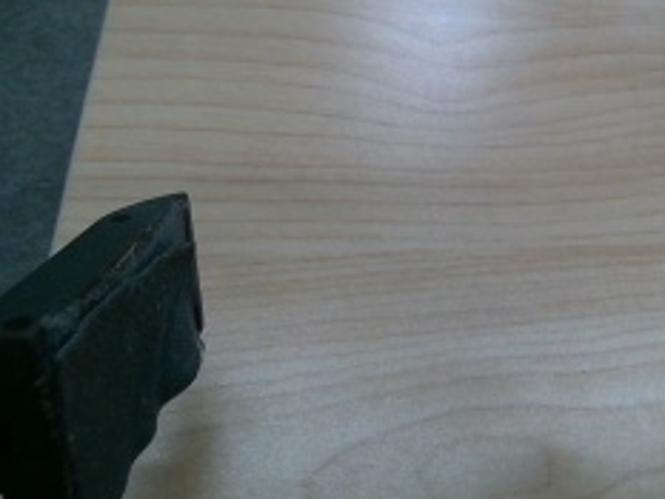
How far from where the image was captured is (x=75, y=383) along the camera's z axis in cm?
6.7

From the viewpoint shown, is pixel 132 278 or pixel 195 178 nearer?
pixel 132 278

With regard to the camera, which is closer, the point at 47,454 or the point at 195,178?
the point at 47,454

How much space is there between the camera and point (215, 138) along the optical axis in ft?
0.487

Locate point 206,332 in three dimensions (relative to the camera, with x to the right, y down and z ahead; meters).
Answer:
(-0.023, 0.015, 0.122)

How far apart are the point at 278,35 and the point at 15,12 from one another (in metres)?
1.224

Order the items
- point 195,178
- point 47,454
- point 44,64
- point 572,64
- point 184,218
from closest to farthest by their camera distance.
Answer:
1. point 47,454
2. point 184,218
3. point 195,178
4. point 572,64
5. point 44,64

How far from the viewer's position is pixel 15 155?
101.0cm

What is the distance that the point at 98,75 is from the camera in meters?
0.157

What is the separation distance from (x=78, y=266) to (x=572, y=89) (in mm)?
146

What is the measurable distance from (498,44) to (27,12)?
124.1cm

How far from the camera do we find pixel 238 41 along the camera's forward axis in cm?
16.8

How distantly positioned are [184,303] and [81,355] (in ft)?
0.078

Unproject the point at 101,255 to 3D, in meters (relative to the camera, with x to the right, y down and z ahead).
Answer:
(-0.027, 0.001, 0.077)

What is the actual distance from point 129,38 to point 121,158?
41mm

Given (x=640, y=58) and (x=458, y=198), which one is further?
(x=640, y=58)

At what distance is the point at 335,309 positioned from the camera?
4.97 inches

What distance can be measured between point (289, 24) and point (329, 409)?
0.110 meters

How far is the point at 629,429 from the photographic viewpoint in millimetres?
116

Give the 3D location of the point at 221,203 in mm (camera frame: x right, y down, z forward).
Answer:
(-24, -10, 138)

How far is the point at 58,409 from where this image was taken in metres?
0.065

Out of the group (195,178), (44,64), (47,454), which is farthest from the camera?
(44,64)

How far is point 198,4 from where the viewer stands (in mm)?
176
